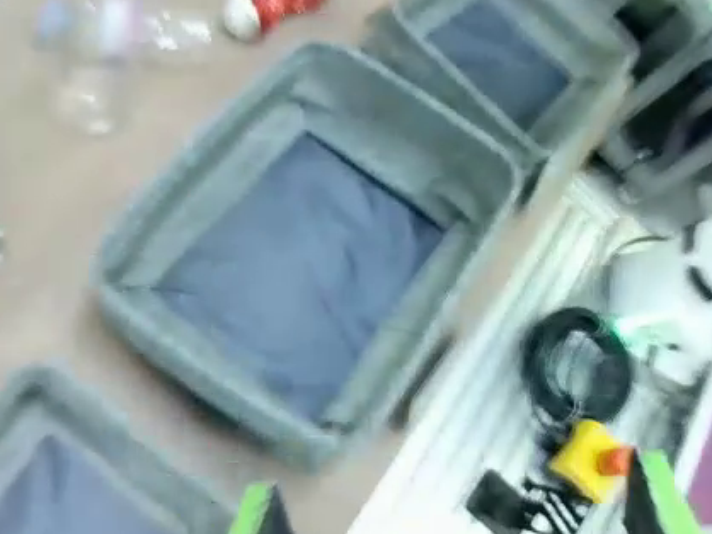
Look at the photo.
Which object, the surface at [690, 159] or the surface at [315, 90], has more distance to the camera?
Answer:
surface at [690, 159]
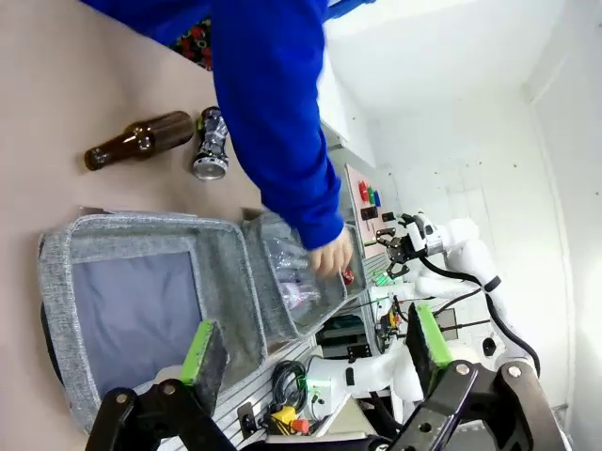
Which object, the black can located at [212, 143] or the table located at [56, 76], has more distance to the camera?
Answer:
black can
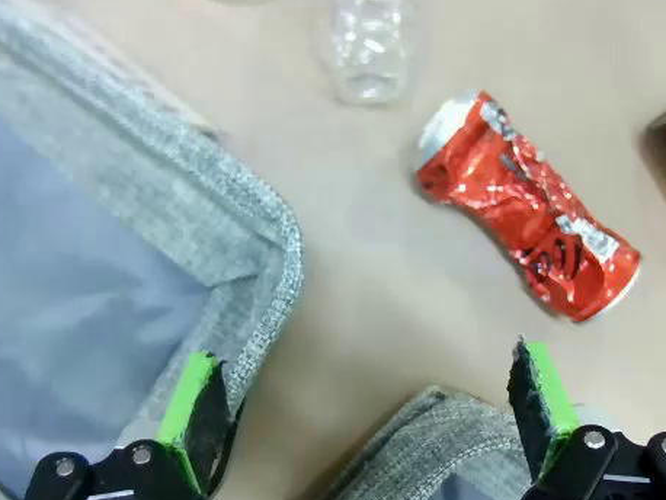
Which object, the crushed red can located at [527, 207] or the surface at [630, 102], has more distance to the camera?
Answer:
surface at [630, 102]
